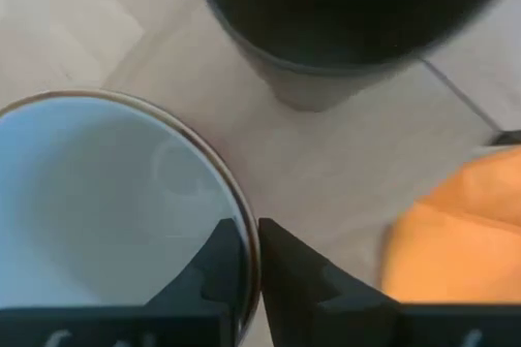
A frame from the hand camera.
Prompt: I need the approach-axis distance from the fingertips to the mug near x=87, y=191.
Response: 25 millimeters.

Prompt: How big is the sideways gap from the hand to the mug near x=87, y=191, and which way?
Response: Left 60 millimeters.

